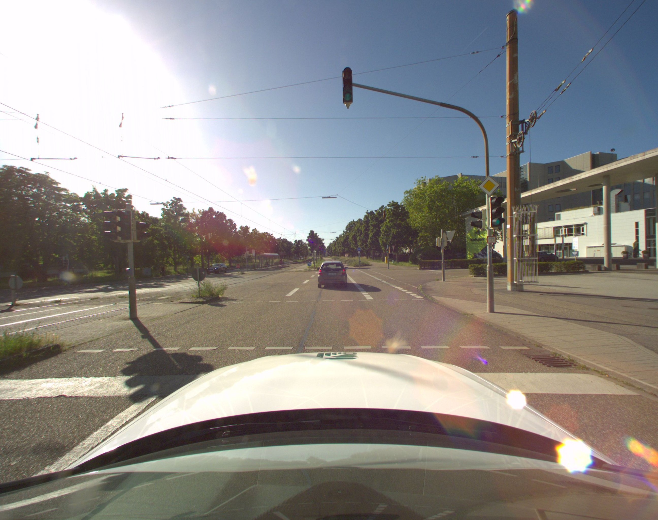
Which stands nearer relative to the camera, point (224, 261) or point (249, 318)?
point (249, 318)

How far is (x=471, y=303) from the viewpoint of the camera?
328 inches

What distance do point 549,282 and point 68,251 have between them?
147ft

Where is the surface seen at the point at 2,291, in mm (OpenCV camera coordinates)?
(-30726, 3022, 22874)

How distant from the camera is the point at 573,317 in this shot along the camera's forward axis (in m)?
5.93

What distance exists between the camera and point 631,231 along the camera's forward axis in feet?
139

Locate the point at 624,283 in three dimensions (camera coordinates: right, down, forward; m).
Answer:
(14.90, 1.29, 12.59)

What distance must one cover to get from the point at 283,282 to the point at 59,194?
3242 centimetres

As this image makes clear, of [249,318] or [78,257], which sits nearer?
[249,318]

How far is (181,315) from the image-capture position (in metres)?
7.65

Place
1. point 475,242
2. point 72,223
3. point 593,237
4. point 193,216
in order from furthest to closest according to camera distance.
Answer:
point 193,216 → point 593,237 → point 475,242 → point 72,223

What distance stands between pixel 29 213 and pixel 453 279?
132 ft

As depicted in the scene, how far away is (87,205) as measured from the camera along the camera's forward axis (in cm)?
2804

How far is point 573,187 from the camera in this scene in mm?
23811

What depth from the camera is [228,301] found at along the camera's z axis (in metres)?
10.1

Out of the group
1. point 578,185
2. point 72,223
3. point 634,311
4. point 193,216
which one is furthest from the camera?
point 193,216

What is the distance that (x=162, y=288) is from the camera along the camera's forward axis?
17488mm

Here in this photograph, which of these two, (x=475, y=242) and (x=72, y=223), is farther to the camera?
(x=475, y=242)

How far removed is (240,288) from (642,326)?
15.9 m

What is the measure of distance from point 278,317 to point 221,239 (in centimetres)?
5420

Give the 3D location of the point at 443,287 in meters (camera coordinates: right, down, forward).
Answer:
(5.77, 1.47, 12.90)

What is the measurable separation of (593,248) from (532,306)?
193ft

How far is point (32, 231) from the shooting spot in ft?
81.4
